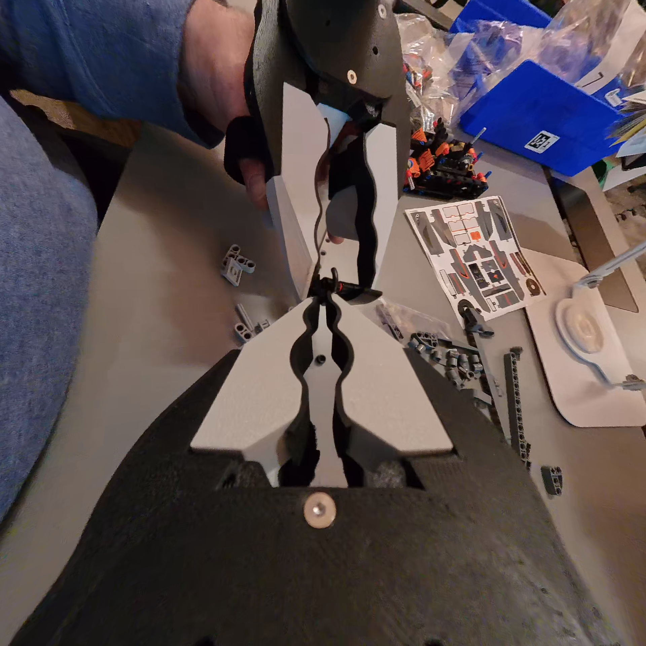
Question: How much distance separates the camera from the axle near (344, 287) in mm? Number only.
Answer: 156

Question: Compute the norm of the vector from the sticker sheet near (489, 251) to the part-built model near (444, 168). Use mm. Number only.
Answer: 117

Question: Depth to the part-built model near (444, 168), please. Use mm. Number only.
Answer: 327

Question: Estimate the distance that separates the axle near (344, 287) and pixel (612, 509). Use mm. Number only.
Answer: 357

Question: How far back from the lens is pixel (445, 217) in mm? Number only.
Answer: 331

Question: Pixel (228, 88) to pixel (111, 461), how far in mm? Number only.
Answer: 220

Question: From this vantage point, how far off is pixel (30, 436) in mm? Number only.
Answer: 126

